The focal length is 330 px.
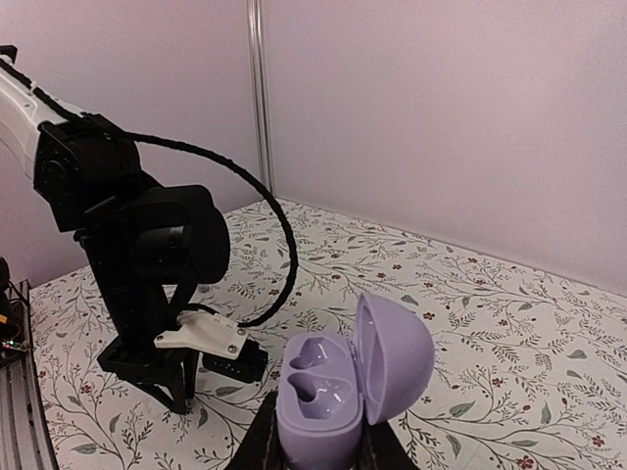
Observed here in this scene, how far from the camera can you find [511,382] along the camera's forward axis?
0.302m

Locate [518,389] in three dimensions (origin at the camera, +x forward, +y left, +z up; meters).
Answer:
(0.291, -0.224, -0.172)

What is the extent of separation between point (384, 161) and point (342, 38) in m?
0.299

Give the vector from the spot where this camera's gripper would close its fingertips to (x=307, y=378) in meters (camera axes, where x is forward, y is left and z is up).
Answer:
(-0.014, 0.003, 0.015)

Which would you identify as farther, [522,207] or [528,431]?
[522,207]

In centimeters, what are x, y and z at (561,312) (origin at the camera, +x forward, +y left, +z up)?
(39.1, -36.6, -11.9)

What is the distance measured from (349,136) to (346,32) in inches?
9.65

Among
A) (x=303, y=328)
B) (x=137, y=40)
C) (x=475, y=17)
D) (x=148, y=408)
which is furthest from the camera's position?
(x=137, y=40)

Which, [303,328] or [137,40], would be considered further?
[137,40]

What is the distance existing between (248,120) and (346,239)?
49.2cm

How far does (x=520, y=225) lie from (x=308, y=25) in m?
0.663

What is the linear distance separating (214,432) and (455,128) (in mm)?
610

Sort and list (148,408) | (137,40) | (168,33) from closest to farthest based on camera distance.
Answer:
(148,408) → (137,40) → (168,33)

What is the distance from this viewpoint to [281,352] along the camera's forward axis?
38.7 centimetres

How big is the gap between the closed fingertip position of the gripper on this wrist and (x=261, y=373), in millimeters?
182

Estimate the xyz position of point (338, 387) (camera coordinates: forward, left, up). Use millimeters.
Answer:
(76, -6, -38)

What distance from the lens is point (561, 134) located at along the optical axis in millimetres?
434

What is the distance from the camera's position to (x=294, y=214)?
2.726 ft

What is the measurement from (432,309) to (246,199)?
693 mm

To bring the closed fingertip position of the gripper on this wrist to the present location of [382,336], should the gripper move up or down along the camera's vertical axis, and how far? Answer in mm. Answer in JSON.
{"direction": "up", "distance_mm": 30}

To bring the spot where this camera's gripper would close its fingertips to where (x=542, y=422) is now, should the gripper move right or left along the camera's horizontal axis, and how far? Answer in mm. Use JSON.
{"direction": "right", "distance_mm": 228}

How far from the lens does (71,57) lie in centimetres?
52.3

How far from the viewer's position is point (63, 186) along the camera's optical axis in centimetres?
19.1

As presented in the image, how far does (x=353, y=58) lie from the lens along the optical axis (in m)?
0.669

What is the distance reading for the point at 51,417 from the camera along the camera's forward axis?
0.264 m

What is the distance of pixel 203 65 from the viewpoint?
2.523 ft

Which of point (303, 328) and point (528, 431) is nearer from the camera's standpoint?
point (528, 431)
